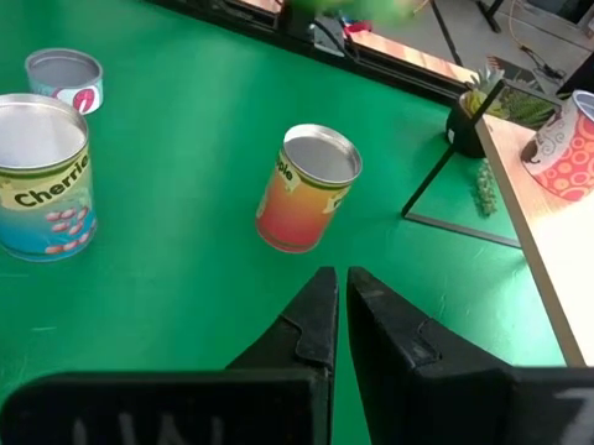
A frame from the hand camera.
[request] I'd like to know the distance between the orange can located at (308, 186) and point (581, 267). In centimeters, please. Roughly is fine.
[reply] about 20 centimeters
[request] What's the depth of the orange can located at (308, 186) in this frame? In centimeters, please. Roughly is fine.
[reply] about 31 centimeters
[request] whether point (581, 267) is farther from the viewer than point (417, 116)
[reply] no
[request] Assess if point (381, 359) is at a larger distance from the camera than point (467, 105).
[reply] no
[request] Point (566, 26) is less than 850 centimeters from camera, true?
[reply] yes
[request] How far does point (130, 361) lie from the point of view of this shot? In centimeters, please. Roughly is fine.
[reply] about 27 centimeters
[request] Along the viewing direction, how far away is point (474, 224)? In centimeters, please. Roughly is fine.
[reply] about 49 centimeters
